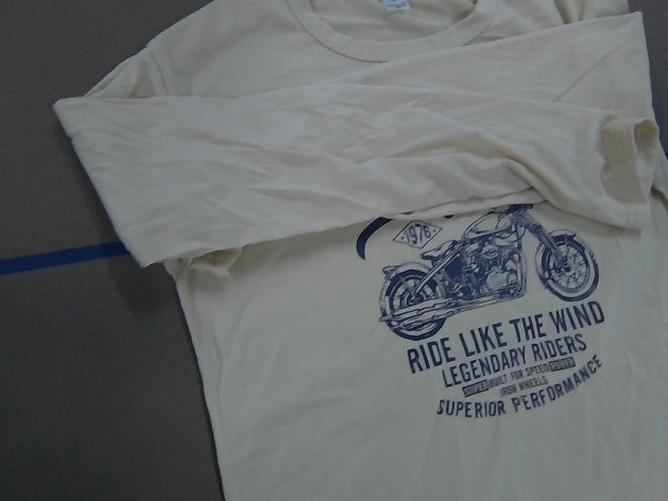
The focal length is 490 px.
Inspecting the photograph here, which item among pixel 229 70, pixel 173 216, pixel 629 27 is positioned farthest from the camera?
pixel 629 27

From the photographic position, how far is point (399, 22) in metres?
0.40

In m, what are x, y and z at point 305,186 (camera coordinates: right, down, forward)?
(-0.021, -0.046, 0.354)

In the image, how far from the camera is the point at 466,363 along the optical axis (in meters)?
0.34

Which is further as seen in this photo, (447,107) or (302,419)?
(447,107)

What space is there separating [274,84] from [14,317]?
0.24m

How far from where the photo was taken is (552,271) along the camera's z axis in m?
0.37

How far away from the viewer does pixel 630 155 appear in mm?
398

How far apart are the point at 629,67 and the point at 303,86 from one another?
284mm

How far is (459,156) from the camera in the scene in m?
0.37

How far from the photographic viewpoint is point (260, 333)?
0.33m

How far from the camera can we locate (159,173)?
0.34 metres

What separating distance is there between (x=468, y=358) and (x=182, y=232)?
0.701 ft

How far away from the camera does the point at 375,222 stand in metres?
0.36

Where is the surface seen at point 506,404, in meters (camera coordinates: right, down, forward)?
(0.118, 0.106, 0.339)

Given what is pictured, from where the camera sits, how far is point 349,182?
1.176ft

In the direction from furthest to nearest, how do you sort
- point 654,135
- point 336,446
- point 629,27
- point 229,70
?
1. point 629,27
2. point 654,135
3. point 229,70
4. point 336,446

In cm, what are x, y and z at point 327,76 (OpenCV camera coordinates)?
(-0.5, -13.4, 38.1)

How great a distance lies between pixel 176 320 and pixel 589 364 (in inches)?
11.50

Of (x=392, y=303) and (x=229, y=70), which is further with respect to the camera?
(x=229, y=70)

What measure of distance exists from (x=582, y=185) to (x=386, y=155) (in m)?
0.16

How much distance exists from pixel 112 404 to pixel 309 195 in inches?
7.33
